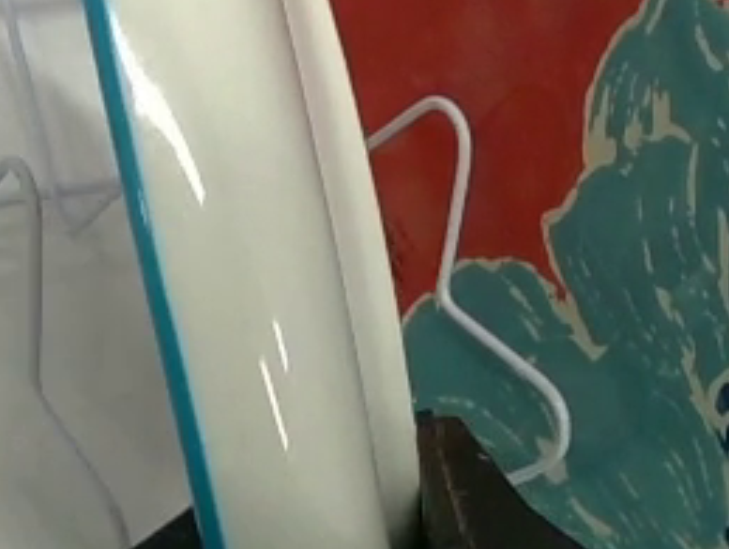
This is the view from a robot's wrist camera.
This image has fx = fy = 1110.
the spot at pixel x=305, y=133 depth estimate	8 cm.
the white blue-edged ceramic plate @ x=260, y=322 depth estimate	8 cm.
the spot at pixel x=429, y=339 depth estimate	25 cm.
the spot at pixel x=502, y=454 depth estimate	23 cm.
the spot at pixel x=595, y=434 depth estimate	22 cm.
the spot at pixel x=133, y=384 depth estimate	28 cm.
